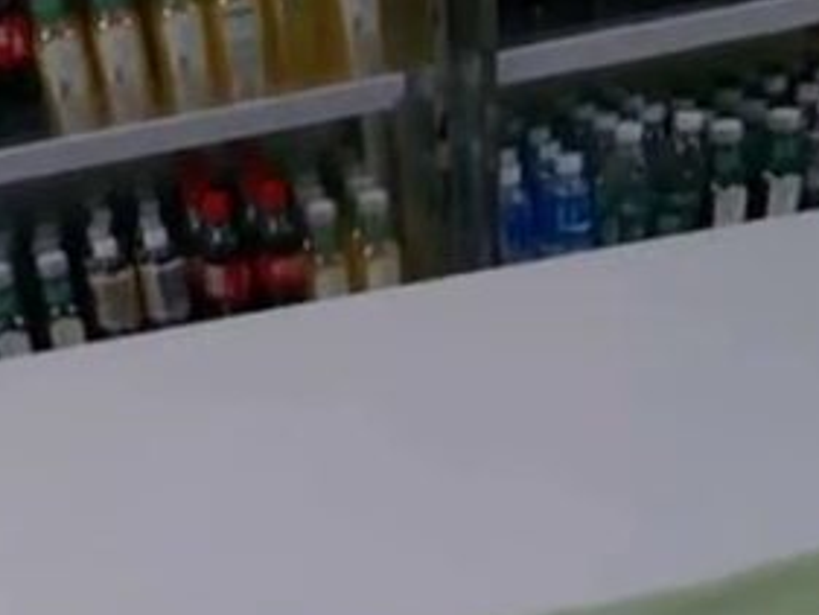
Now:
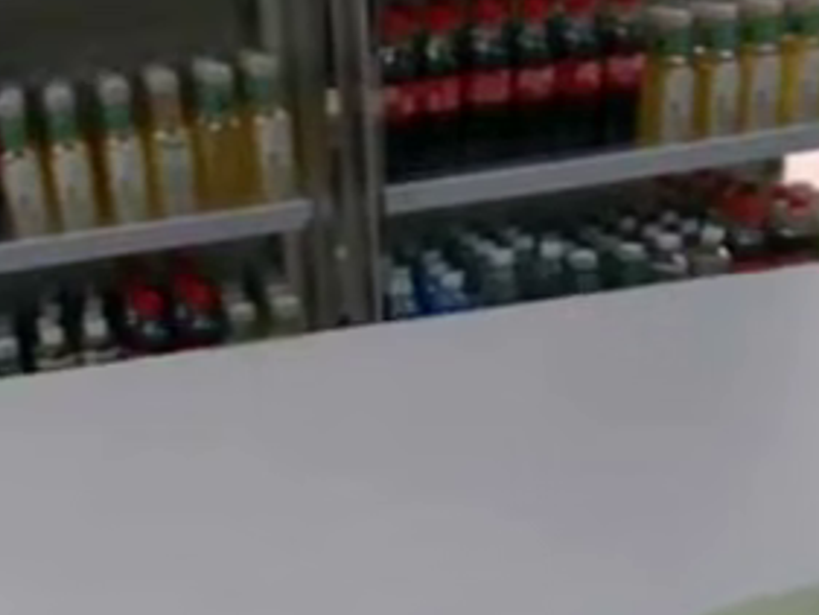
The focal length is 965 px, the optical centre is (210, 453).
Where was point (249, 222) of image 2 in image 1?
[330, 104]
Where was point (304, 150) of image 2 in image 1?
[392, 10]
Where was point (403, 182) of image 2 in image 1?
[514, 46]
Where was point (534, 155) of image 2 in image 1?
[674, 4]
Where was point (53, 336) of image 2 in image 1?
[106, 249]
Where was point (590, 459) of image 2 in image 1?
out of view
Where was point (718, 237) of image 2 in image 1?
out of view
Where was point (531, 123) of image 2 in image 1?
out of view
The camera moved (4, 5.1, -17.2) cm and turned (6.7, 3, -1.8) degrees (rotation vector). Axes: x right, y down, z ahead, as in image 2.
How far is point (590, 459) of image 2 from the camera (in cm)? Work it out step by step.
Match in image 1: out of view, so can't triangulate
Depth by eye ≈ 46.5 cm
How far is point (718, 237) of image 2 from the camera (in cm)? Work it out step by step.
Match in image 1: out of view, so can't triangulate
Depth by eye ≈ 152.1 cm
